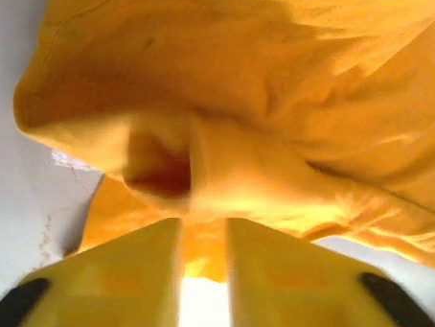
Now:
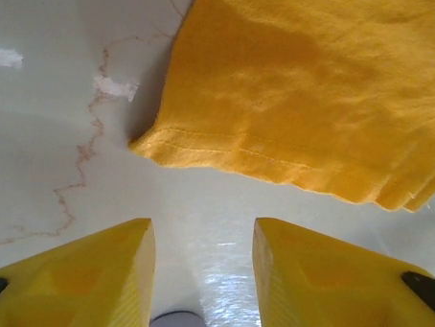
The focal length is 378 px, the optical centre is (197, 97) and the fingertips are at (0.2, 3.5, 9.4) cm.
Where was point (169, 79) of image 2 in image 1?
[87, 221]
